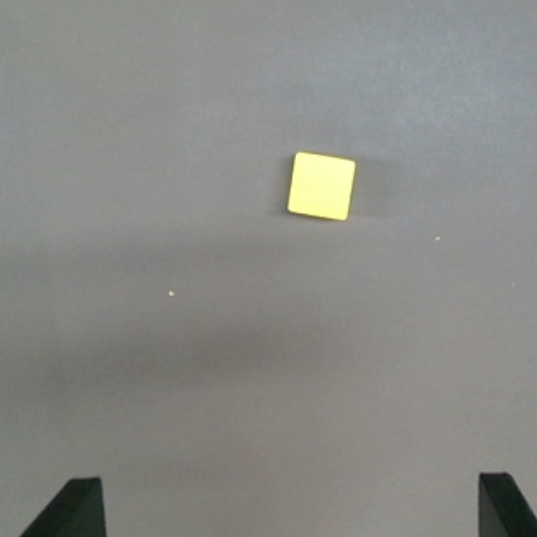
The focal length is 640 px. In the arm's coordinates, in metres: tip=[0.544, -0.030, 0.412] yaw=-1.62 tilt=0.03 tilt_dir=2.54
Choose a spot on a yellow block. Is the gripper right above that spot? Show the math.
Yellow block: pixel (321, 186)
Going straight down, the gripper lands at: (325, 256)
Error right in the image ~ -0.001 m
Error up in the image ~ 0.064 m
Image right, in the arm's axes = (cos(yaw), sin(yaw)) = (cos(-1.62), sin(-1.62)) = (-0.049, -0.999)
Image up, in the arm's axes = (-sin(yaw), cos(yaw)) = (0.999, -0.049)
Move = error right * image right + error up * image up = -0.001 * (-0.049, -0.999) + 0.064 * (0.999, -0.049) = (0.064, -0.002) m
New position = tip + move = (0.544, -0.030) + (0.064, -0.002) = (0.608, -0.032) m
Length of the move = sqrt(0.064**2 + (-0.002)**2) = 0.064 m
Lined up (within 0.02 m)? 0.064 >= 0.02, so no
